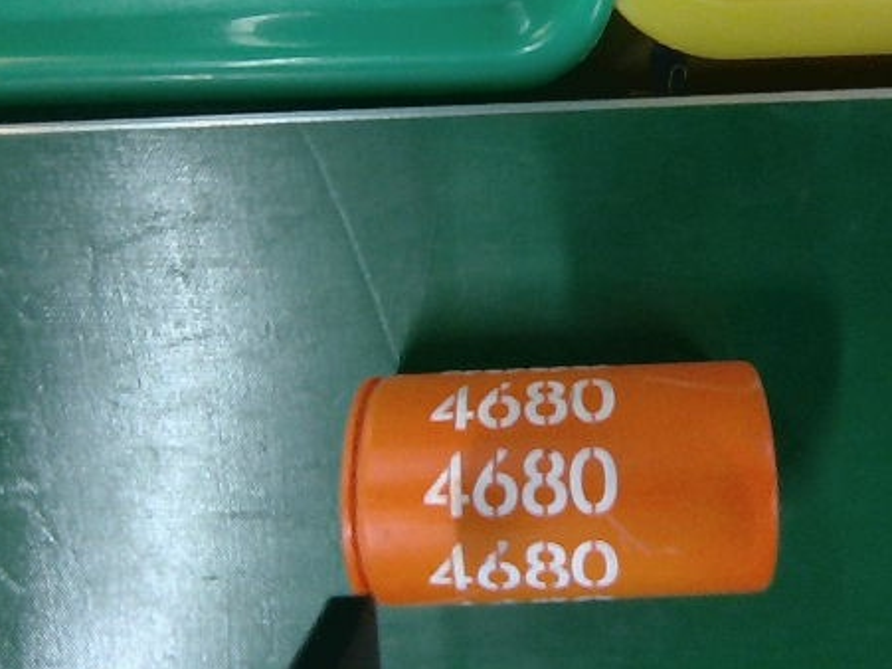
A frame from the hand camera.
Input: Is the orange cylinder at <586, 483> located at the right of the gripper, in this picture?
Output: No
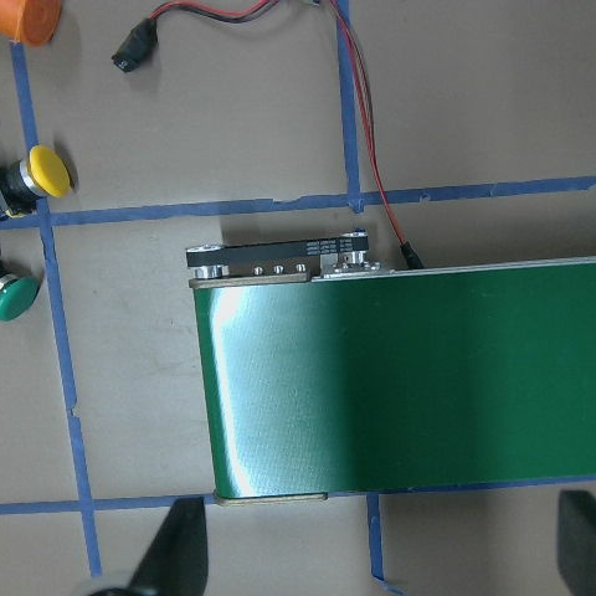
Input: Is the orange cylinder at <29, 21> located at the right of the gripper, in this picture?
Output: No
